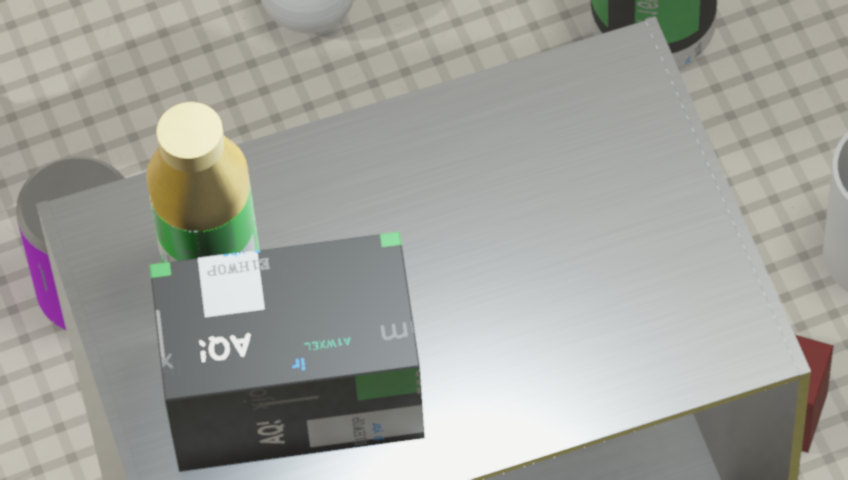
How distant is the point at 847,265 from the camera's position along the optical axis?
2468mm

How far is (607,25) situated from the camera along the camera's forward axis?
2.55 metres

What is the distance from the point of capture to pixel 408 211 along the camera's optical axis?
1903mm

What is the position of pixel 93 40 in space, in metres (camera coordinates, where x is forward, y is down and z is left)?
(2.611, -0.135, 0.224)

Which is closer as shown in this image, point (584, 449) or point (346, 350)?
point (346, 350)

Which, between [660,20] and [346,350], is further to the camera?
[660,20]

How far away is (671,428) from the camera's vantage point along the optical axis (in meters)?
2.14

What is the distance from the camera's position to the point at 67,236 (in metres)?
1.90

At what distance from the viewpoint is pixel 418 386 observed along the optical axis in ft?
5.88

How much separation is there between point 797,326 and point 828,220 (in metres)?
0.07

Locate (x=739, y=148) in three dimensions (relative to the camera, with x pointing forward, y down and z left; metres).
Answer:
(2.552, -0.061, -0.209)

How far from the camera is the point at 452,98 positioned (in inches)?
76.15

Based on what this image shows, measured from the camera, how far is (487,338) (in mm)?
1866

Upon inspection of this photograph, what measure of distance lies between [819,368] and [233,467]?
2.136 ft

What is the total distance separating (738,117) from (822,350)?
0.742ft

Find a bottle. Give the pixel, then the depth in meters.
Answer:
(199,188), 1.790 meters

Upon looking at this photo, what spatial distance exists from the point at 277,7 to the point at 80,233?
0.69 m
